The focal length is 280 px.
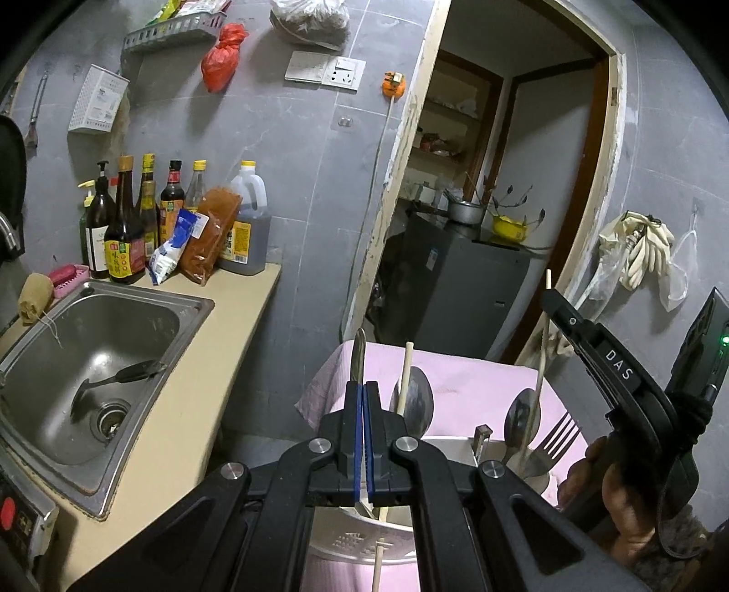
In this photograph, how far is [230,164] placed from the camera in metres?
0.544

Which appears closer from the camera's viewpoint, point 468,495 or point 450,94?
point 468,495

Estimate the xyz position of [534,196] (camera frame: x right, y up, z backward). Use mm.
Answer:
(936, 653, -1196)

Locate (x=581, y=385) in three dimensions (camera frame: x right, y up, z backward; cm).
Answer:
(82.1, -25.5, -78.2)

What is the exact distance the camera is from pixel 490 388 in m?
0.456

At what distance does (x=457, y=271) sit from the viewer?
44.74 inches

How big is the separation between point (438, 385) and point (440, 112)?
1991 mm

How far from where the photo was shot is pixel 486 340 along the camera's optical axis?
1.399 metres

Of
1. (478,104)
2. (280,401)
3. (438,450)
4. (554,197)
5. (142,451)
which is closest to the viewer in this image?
(438,450)

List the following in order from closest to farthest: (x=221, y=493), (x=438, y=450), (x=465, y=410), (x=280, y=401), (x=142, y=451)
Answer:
(x=221, y=493) → (x=438, y=450) → (x=142, y=451) → (x=465, y=410) → (x=280, y=401)

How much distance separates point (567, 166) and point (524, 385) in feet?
3.820

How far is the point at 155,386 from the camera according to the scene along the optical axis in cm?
27.7

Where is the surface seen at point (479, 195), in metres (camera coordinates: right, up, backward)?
(0.845, 0.866, -1.736)

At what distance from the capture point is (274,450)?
1.008 metres

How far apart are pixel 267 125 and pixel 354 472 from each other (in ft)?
2.250

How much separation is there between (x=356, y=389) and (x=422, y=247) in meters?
1.278

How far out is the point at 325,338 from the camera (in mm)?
824

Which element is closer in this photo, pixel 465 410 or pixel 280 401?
pixel 465 410

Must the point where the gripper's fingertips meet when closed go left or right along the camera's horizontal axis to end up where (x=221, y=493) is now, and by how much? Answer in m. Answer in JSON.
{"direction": "left", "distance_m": 0.035}

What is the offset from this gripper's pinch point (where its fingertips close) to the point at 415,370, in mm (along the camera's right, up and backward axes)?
(42, -5, -74)

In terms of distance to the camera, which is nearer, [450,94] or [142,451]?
[142,451]

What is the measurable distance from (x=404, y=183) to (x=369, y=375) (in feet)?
5.802

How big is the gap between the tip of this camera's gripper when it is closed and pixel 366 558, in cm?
17.8

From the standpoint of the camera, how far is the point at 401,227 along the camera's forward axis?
6.262 ft

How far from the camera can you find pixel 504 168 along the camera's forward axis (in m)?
1.463

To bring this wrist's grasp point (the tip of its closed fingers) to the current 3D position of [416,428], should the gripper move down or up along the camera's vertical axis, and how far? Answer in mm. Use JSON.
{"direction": "down", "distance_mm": 44}

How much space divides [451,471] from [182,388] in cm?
34.2
